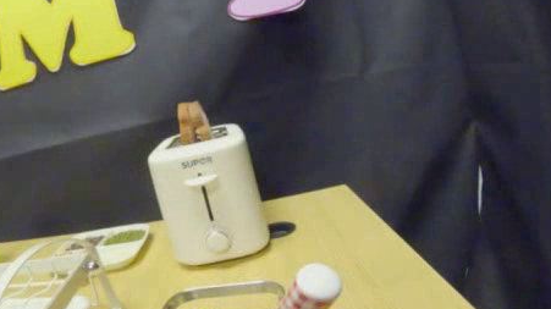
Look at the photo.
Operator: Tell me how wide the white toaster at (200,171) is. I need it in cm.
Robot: ~11.7 cm
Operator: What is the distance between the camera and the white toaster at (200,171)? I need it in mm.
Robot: ~438 mm
